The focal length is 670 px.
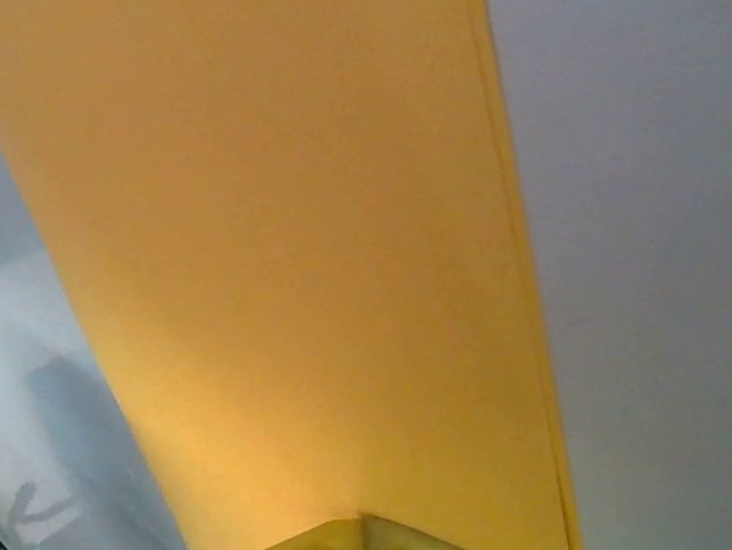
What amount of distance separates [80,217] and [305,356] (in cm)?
5.5

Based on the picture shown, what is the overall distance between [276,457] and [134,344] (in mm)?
38

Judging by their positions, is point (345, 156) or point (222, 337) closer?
point (345, 156)

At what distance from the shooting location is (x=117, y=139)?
0.09 meters

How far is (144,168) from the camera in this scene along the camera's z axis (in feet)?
0.30

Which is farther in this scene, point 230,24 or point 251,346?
point 251,346

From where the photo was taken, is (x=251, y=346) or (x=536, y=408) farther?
(x=251, y=346)

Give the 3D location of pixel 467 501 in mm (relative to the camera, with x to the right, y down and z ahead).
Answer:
(12, 26, 75)

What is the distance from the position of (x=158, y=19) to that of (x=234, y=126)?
0.050ft

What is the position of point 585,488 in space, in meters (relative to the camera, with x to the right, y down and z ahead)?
(0.021, 0.020, 0.062)

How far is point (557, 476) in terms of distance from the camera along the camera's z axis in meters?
0.06

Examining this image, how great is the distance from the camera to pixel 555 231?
0.05m

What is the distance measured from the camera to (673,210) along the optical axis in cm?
4.6

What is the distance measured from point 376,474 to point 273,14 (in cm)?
5.5

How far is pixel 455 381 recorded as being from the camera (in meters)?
0.07

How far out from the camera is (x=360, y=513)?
0.09 meters

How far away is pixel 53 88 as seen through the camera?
0.10m

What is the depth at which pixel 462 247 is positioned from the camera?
60 millimetres

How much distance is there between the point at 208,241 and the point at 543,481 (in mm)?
52

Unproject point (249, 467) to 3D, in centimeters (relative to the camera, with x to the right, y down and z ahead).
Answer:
(-1.9, 3.2, 10.9)

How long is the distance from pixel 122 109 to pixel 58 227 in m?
0.04
